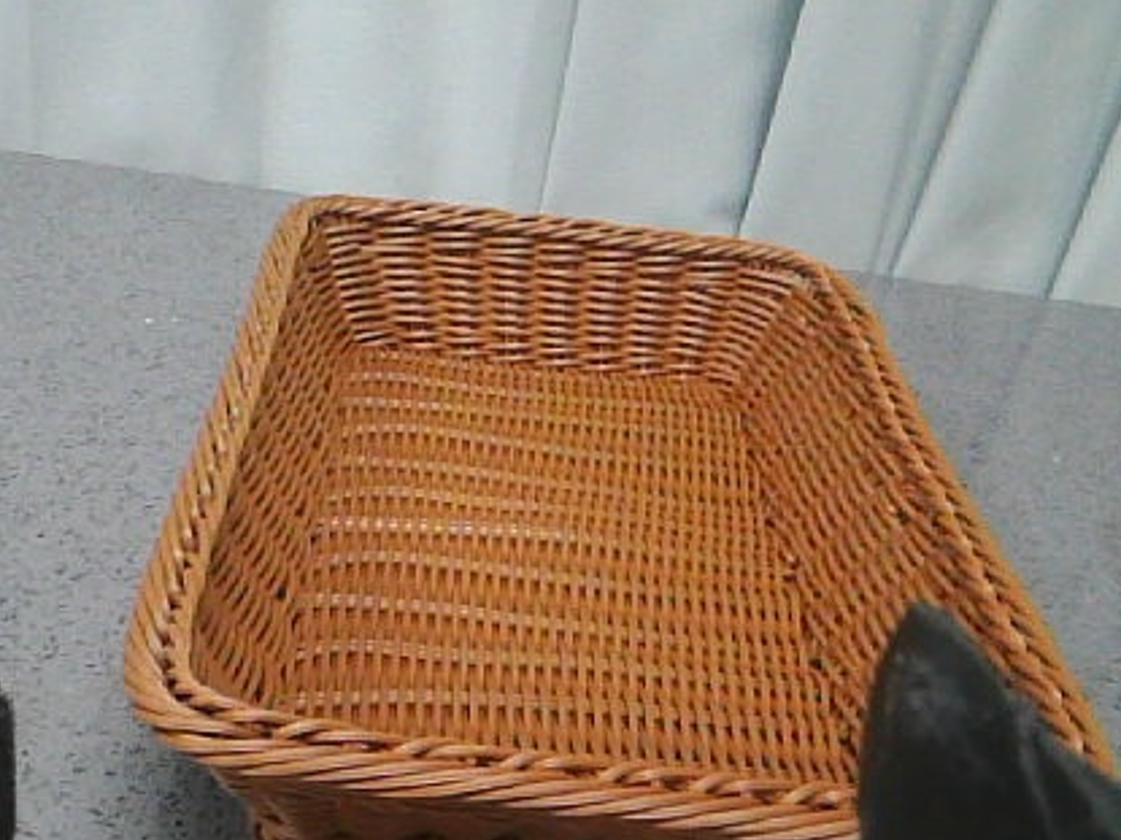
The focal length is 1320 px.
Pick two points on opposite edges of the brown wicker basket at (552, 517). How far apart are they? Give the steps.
Physical size ≈ 24.6 cm
Edges: (169, 514), (1020, 581)
Apparent size = √((1020 - 169)² + (581 - 514)²) = 854 px
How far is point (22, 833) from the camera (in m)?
0.345
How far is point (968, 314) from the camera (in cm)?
74.2
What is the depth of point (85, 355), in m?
0.560
